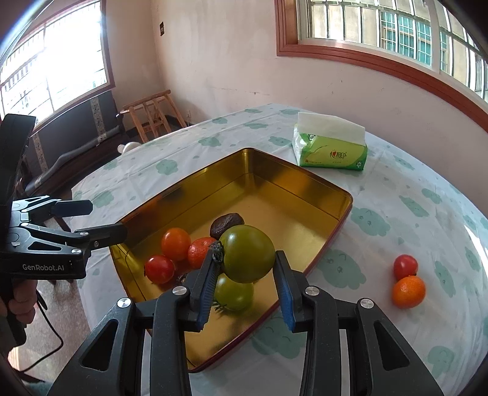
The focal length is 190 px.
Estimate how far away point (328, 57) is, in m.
0.555
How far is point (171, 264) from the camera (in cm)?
17.3
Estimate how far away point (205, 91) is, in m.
1.429
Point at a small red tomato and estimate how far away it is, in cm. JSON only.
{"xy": [158, 268], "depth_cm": 16.3}
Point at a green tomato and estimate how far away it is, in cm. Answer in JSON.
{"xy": [248, 248], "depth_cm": 10.3}
